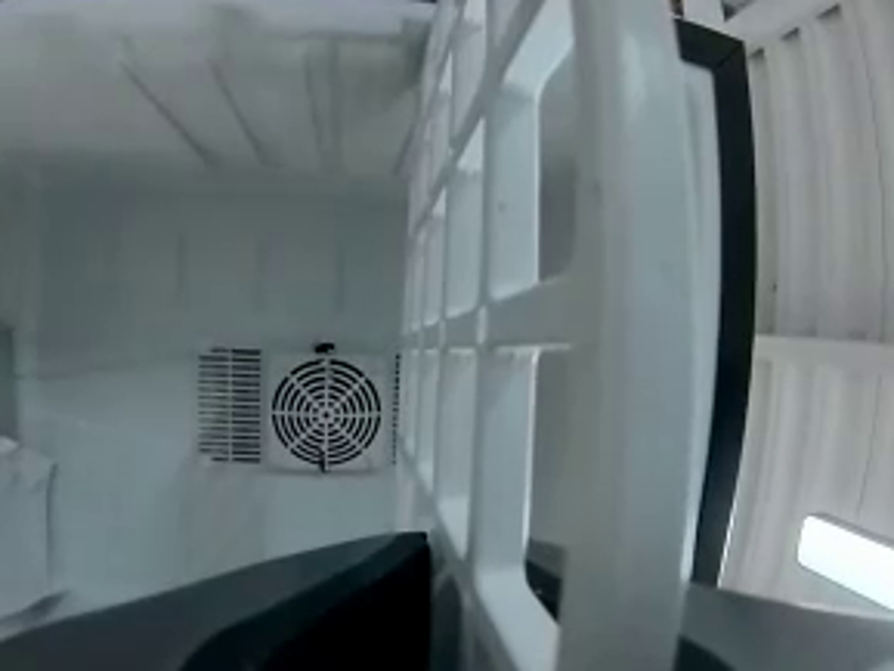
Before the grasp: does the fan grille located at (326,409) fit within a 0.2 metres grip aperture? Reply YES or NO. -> YES
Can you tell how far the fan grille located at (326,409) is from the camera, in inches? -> The camera is 12.7 inches from the fan grille located at (326,409).
